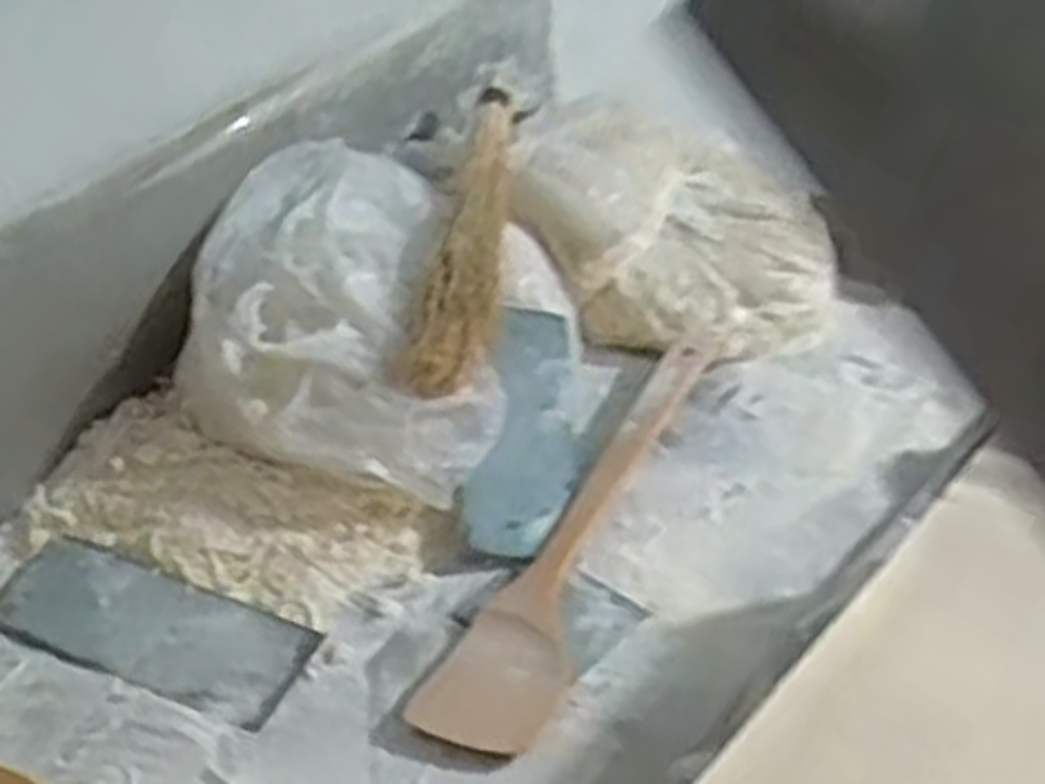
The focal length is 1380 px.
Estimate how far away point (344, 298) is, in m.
0.840
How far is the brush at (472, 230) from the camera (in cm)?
91.9
